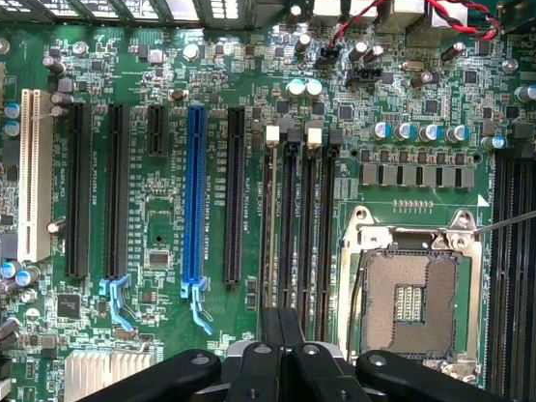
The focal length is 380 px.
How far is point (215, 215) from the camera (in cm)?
20.4
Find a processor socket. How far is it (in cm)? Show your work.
Pixel: (412, 298)
Edges: (364, 300), (453, 306)
Span in pixels = sqrt((453 - 364)^2 + (306 - 300)^2) = 89 px
Physical span ≈ 4.9 cm
Depth = focal length * physical span / span in pixels = 380 * 4.9 / 89 = 20.9 cm
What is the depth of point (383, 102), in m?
0.204
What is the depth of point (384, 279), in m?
0.204
